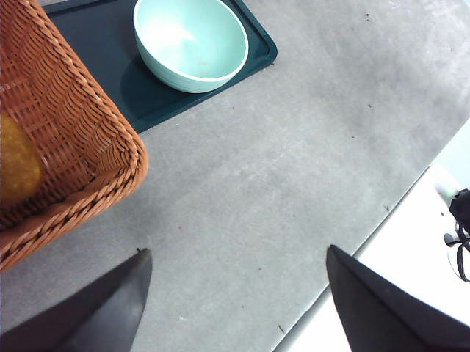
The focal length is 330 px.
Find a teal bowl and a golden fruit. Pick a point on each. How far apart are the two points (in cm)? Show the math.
Teal bowl: at (192, 42), depth ≈ 40.1 cm
Golden fruit: at (16, 167), depth ≈ 24.2 cm
Offset in the image plane ≈ 18.7 cm
Depth offset = 40.1 − 24.2 = 15.9 cm
Total distance = √(offset in the image plane² + depth offset²) = √(18.7² + 15.9²) = 24.5 cm
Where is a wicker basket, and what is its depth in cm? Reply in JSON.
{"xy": [73, 132], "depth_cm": 29.9}
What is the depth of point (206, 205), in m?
0.345
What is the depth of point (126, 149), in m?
0.271
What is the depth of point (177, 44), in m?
0.396
